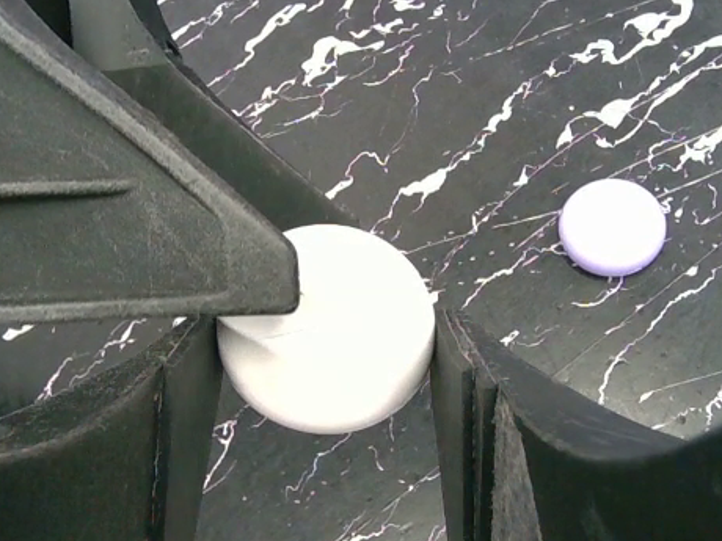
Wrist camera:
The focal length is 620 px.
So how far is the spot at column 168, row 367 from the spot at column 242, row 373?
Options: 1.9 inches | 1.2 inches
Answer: 1.2 inches
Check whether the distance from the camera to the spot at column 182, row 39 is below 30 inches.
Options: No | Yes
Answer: Yes
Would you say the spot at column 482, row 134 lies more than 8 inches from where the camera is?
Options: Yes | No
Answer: Yes
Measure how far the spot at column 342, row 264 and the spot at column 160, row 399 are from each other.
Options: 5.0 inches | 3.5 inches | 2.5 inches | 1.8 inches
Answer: 1.8 inches
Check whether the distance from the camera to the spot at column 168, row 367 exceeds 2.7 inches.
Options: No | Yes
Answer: Yes
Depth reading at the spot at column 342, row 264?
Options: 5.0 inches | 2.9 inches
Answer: 5.0 inches
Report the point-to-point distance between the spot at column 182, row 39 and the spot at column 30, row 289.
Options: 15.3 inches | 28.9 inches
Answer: 15.3 inches
